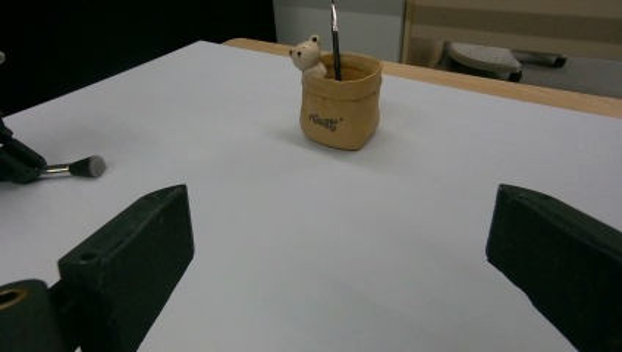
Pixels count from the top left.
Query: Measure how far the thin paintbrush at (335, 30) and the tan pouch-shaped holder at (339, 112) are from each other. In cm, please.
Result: Roughly 9.7cm.
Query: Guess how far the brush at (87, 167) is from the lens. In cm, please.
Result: It's 32.2cm away.
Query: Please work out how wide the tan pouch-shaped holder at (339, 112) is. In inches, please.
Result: Something like 2.9in.
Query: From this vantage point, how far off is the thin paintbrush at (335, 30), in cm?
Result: The thin paintbrush at (335, 30) sits about 33.0cm away.
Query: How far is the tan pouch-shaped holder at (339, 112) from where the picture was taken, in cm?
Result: It's roughly 30.0cm from the lens.
